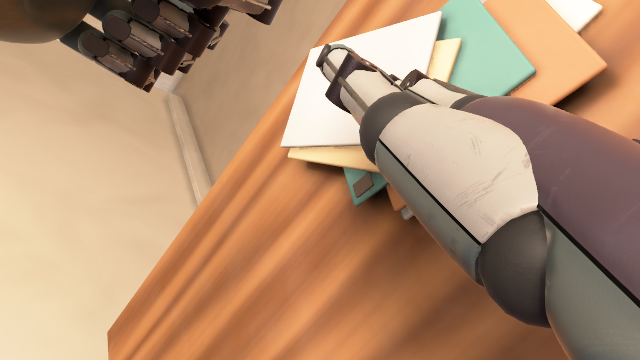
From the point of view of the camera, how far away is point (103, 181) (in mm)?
1684

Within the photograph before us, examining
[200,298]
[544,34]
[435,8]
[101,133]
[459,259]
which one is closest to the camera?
[459,259]

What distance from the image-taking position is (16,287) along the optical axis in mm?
1132

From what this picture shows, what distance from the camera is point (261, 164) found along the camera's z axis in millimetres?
415

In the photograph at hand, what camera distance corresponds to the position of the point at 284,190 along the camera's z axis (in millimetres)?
377

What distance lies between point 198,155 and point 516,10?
2150 mm

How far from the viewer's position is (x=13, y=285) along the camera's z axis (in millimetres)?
1131

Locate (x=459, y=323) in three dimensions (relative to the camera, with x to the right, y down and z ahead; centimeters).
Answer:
(7.2, 7.4, 23.2)

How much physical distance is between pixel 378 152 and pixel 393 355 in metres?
0.178

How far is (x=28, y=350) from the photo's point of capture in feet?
3.380

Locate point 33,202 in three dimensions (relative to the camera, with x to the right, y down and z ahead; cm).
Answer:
(-88.8, 7.0, 138.5)

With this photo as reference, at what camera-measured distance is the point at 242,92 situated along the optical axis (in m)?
2.195

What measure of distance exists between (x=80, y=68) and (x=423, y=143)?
2.565m

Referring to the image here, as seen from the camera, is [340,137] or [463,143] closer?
[463,143]

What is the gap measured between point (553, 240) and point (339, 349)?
0.233 meters

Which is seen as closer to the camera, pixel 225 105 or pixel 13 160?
pixel 13 160

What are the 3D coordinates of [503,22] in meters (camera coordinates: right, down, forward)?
(0.105, -0.090, 0.256)

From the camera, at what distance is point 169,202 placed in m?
1.852

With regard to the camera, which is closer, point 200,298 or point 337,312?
point 337,312

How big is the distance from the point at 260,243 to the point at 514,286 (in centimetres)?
31.3

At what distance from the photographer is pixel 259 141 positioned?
0.430 metres

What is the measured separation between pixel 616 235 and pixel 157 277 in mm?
493

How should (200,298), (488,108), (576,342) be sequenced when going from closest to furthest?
1. (576,342)
2. (488,108)
3. (200,298)
